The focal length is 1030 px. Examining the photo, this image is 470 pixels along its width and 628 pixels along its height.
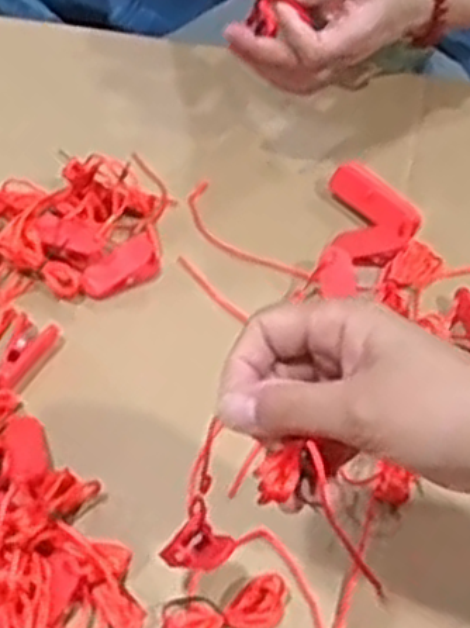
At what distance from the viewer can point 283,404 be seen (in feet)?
1.280

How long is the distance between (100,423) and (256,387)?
8.44 inches

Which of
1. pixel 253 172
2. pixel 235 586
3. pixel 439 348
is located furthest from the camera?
pixel 253 172

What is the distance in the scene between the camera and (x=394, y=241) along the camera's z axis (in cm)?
63.5

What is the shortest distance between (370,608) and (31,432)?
201mm

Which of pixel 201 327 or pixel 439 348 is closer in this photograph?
pixel 439 348

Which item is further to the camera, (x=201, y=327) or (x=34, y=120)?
(x=34, y=120)

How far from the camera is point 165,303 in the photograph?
0.627 m

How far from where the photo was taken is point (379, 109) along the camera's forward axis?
0.718 meters

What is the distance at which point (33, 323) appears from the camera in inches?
24.51

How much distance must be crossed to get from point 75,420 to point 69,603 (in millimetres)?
111

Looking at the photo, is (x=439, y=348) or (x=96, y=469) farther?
(x=96, y=469)

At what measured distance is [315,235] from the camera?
0.656 m

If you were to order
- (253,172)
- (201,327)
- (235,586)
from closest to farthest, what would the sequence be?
(235,586), (201,327), (253,172)

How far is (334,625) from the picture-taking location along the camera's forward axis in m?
0.534

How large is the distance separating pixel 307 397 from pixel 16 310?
0.934ft

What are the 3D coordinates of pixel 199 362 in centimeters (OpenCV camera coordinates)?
(-2.1, 2.8, 60.6)

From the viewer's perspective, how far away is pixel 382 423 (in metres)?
0.381

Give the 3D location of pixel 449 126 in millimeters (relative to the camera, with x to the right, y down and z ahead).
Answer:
(148, -130, 705)

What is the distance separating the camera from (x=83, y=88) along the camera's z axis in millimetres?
733

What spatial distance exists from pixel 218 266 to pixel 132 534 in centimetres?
18.0

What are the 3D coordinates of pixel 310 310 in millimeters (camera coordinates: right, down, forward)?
(30, -2, 409)

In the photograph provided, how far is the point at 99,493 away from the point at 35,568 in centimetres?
5.9
